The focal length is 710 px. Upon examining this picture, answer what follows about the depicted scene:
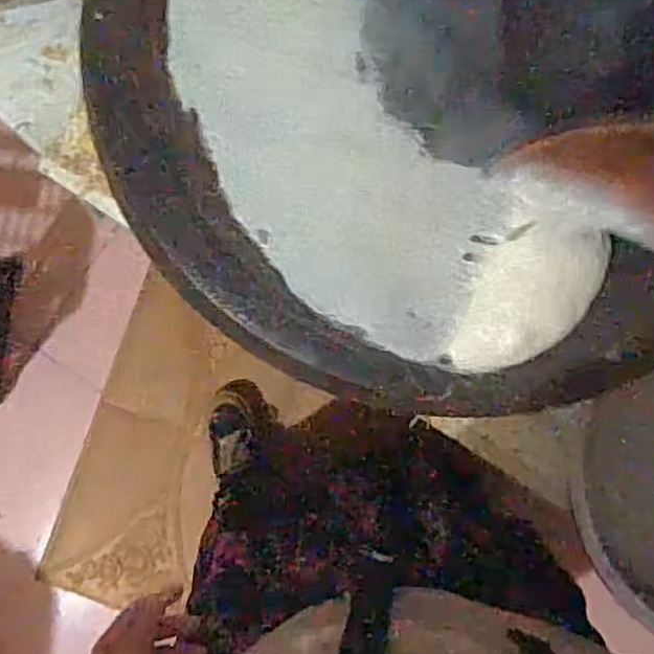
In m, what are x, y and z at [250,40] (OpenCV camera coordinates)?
(-0.054, -0.206, 0.486)

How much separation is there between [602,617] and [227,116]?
765mm

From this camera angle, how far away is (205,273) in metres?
0.506

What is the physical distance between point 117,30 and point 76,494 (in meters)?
1.094

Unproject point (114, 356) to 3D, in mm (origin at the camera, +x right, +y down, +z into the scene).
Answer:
(-418, 51, 1426)

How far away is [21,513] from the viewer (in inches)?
54.13

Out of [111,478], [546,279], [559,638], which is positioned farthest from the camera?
[111,478]

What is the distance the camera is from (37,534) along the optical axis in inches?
54.43

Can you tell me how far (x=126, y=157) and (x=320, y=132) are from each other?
0.463ft

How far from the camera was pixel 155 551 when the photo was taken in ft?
4.547

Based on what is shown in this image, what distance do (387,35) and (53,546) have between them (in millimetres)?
1226

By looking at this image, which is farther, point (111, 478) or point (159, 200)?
point (111, 478)

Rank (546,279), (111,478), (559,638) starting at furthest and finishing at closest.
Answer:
(111,478), (559,638), (546,279)

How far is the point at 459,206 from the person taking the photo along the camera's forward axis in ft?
1.596

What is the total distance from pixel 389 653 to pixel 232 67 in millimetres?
426

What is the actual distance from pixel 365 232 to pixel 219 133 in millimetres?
126

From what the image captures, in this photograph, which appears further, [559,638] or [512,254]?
[559,638]

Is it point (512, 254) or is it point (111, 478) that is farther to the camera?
point (111, 478)

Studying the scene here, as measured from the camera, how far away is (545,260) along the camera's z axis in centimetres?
46.5

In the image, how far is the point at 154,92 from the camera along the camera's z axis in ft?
1.628

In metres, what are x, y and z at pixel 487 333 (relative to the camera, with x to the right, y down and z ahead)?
(0.110, 0.002, 0.480)

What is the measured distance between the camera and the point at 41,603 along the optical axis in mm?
1391

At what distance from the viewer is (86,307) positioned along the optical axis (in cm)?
139.2
